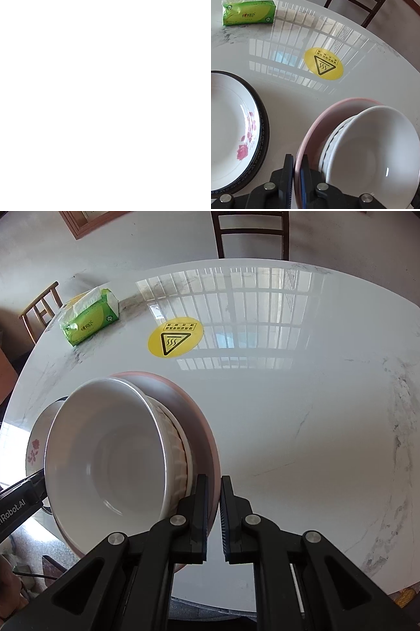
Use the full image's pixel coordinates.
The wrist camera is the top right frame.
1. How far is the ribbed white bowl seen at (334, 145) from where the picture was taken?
Estimated at 10.2 cm.
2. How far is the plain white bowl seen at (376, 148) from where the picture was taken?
Estimated at 15.3 cm.
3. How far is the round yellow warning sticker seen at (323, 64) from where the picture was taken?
Estimated at 32.4 cm.
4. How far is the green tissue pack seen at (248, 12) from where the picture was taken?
Estimated at 26.3 cm.
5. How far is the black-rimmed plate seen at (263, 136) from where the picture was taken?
Estimated at 18.5 cm.
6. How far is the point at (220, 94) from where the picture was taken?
Estimated at 18.5 cm.
